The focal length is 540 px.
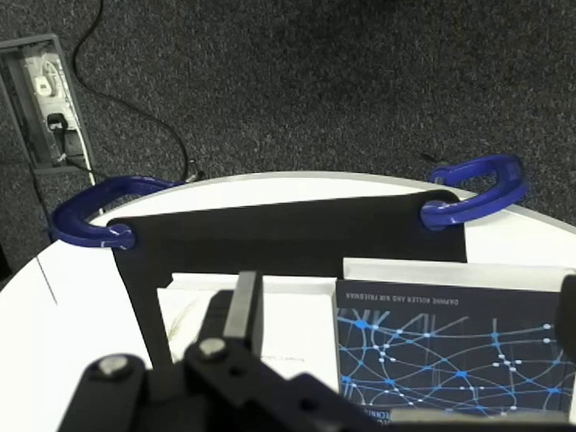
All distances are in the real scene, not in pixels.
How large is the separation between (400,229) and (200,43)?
2.936 feet

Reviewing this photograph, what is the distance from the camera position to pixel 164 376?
11.3 centimetres

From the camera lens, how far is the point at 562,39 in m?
1.05

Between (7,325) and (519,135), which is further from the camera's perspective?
(519,135)

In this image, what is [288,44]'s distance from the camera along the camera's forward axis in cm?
119.0

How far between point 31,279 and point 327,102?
0.79 meters

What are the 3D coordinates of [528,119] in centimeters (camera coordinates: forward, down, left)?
(112.1, -20.1, -50.3)

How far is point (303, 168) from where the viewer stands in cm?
129.4

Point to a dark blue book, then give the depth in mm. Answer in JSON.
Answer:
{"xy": [461, 352], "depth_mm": 481}

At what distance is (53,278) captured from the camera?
607mm

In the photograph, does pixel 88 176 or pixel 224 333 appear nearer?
pixel 224 333

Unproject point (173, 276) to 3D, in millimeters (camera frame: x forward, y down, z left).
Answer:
(598, 67, 126)

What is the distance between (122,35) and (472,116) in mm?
822

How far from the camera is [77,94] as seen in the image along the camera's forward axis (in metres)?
1.38

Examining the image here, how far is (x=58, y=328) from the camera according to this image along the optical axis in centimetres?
62.8

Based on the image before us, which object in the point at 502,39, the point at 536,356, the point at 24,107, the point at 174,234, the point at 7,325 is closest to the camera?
the point at 536,356

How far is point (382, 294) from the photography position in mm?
480

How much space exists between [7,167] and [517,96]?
1.33 metres
